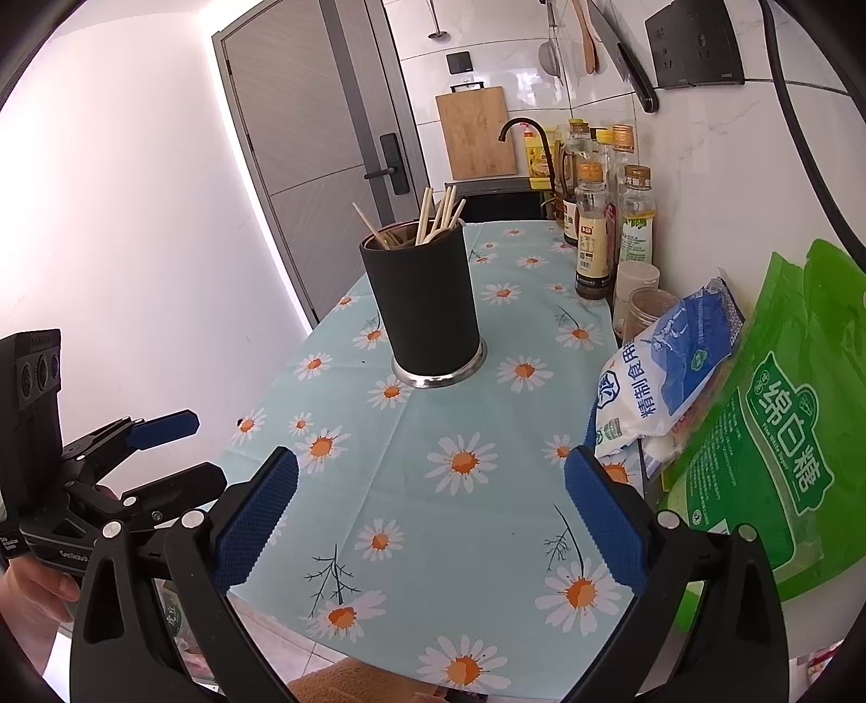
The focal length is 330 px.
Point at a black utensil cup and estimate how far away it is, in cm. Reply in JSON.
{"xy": [422, 286], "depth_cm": 31.0}
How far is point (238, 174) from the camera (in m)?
1.343
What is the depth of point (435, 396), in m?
0.366
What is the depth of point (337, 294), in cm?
177.1
